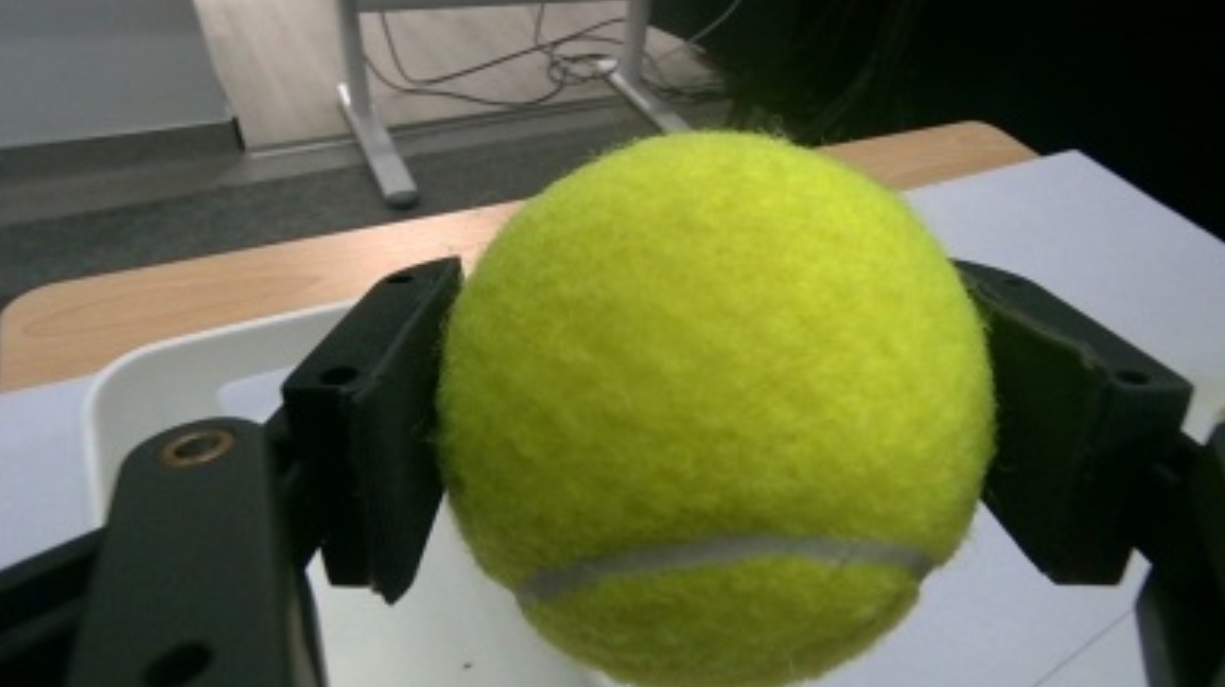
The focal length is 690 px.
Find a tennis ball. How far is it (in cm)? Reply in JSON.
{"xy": [714, 395], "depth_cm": 5.2}
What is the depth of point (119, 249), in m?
1.33
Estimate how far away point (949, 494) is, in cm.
6.0
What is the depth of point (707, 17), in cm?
204.0
